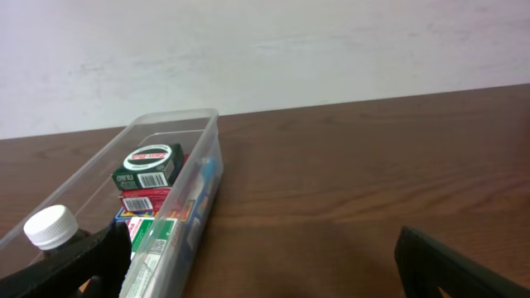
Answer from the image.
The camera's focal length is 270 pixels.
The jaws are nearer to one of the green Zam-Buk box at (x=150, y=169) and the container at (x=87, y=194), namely the green Zam-Buk box.
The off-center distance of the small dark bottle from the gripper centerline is sixteen centimetres to the left.
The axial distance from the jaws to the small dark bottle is eight centimetres.
